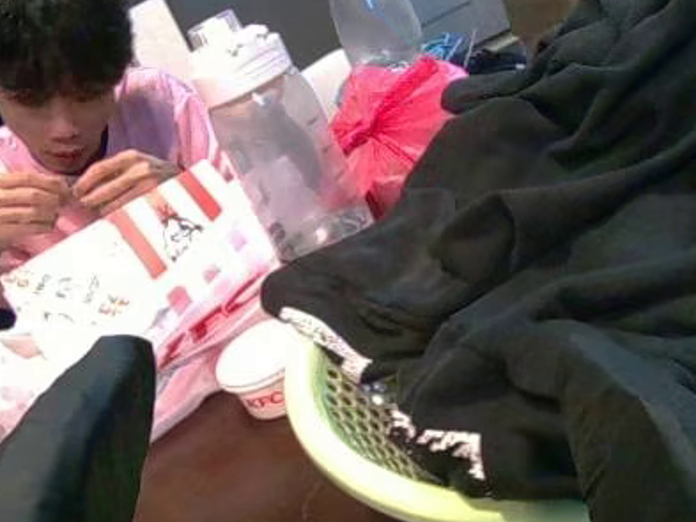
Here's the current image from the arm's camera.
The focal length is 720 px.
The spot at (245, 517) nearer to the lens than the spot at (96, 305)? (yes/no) Yes
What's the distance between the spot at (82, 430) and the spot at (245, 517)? 36.5 cm
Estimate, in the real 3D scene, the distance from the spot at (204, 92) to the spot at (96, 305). 18.3 cm
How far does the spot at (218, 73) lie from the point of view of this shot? 45.4 cm
